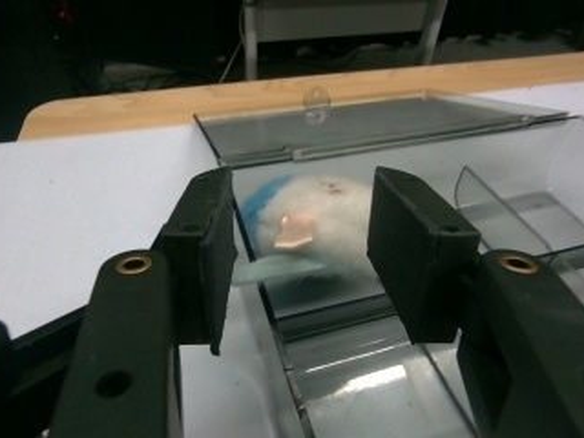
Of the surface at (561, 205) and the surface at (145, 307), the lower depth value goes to the surface at (145, 307).
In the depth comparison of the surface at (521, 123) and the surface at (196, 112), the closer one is the surface at (521, 123).
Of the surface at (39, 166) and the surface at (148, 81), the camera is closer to the surface at (39, 166).
